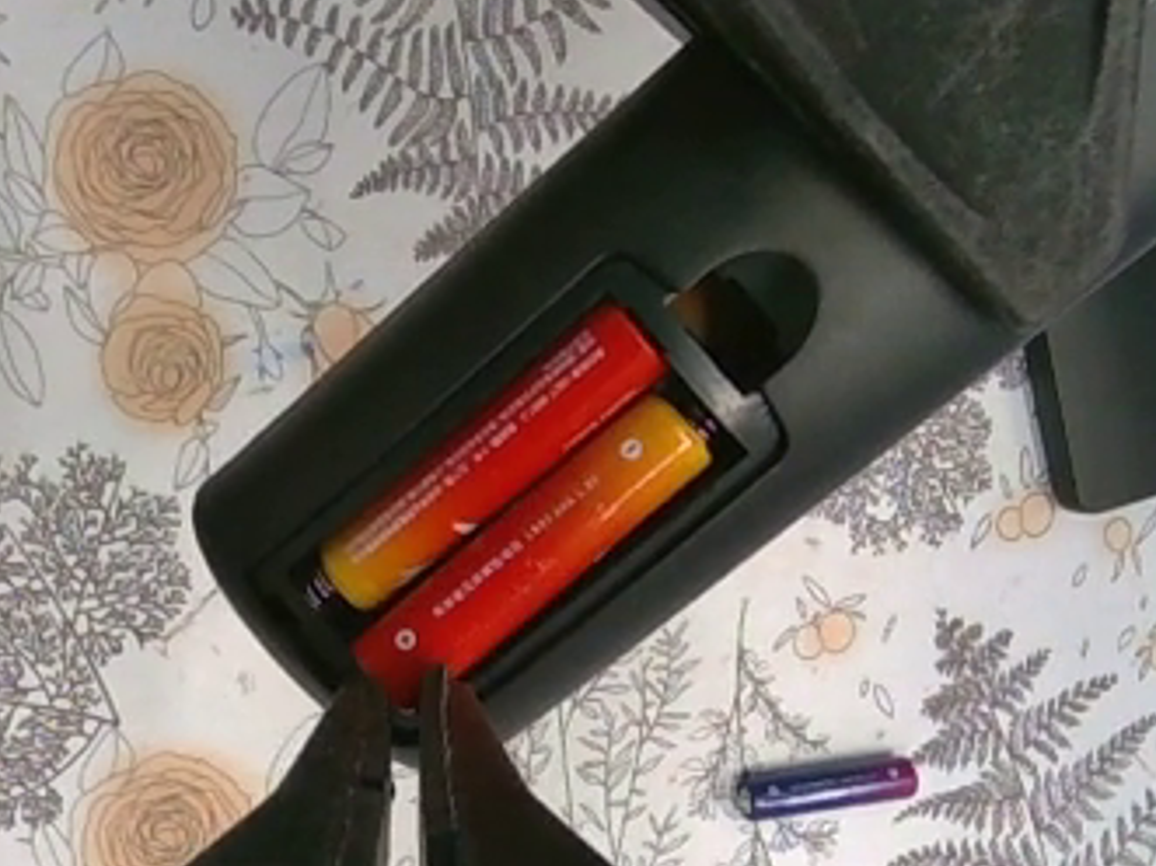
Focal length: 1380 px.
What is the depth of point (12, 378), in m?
0.290
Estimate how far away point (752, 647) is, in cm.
32.7
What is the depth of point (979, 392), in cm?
33.2
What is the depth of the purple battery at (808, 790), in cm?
33.9
